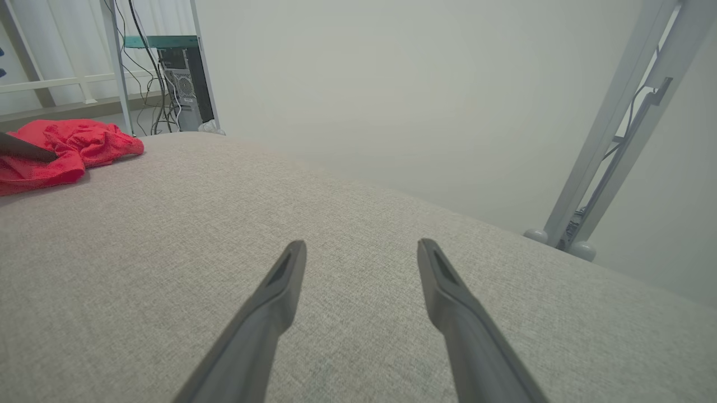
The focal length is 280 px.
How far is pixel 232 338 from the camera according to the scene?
6.3 cm

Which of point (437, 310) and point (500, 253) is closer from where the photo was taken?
point (437, 310)

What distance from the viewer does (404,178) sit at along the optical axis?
0.60 meters

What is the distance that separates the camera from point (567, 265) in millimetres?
223

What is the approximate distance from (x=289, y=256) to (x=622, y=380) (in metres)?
0.17

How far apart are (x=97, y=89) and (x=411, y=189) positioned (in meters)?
2.28

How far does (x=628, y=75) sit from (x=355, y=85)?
438mm

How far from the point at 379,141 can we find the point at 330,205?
1.207 feet

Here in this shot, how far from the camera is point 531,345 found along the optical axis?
0.14 meters

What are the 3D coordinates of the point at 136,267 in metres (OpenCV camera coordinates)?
(-0.144, 0.043, 0.177)

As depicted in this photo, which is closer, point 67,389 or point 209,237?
point 67,389

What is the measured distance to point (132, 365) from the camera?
0.12 m

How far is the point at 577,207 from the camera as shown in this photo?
1.474 ft

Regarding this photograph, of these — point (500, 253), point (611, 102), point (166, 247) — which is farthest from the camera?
point (611, 102)

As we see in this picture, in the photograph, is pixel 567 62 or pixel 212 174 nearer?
pixel 212 174

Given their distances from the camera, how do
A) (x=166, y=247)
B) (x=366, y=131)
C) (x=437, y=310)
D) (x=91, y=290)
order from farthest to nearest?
(x=366, y=131)
(x=166, y=247)
(x=91, y=290)
(x=437, y=310)

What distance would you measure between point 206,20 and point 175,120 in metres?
0.71

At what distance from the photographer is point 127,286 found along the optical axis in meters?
0.16

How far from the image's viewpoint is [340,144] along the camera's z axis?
0.67 m

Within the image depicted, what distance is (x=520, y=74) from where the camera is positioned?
41.8 cm

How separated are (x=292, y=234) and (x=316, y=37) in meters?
0.53

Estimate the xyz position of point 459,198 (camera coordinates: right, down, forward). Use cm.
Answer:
(20.2, -0.5, 55.2)

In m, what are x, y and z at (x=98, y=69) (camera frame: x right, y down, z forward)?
(-1.703, -0.870, 1.740)
